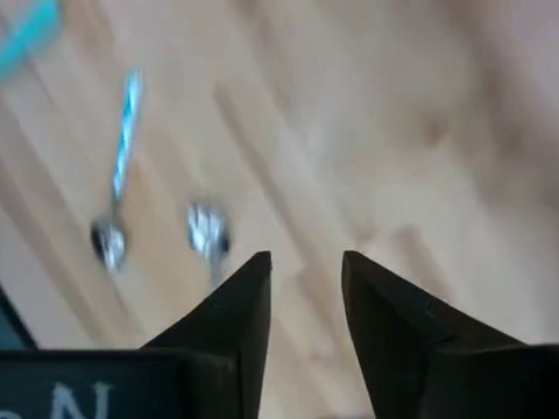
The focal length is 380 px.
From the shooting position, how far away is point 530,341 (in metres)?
0.268

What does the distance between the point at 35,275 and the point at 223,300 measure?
1.297 feet

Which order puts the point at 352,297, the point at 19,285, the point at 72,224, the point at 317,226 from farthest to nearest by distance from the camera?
the point at 19,285 > the point at 72,224 > the point at 317,226 > the point at 352,297

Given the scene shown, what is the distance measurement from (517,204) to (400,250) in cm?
8.2

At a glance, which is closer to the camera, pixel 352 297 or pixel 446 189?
pixel 352 297

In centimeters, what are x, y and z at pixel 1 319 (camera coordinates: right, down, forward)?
(-29.6, 11.7, 39.9)

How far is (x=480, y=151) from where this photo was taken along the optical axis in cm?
24.7

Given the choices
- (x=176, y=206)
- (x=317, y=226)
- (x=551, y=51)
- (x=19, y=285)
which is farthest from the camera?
(x=19, y=285)

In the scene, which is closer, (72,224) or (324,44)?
(324,44)

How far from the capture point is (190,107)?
0.296 metres

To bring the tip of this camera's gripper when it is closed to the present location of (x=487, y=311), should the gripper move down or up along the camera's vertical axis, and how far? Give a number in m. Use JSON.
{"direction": "down", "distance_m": 0.056}

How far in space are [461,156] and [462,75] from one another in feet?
0.171

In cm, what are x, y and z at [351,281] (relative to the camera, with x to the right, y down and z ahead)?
(1.8, 1.8, 9.6)

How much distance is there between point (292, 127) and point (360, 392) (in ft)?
0.738

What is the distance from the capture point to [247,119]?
285 millimetres

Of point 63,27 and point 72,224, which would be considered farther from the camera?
point 72,224

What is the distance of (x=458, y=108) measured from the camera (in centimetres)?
24.5

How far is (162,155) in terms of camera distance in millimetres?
312

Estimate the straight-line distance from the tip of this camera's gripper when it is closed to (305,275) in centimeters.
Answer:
19.8

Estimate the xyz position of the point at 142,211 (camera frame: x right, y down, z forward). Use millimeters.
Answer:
(-120, 1, 331)

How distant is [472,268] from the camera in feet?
0.876

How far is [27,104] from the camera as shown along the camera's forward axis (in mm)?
336

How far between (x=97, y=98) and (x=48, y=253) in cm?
16.7

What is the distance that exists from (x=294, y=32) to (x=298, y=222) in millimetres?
138

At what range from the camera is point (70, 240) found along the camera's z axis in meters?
0.361

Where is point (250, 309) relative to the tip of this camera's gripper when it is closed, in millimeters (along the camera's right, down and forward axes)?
(-16, 1, -39)

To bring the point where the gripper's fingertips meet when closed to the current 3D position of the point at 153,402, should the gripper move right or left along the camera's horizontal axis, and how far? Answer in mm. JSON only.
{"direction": "left", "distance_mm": 22}
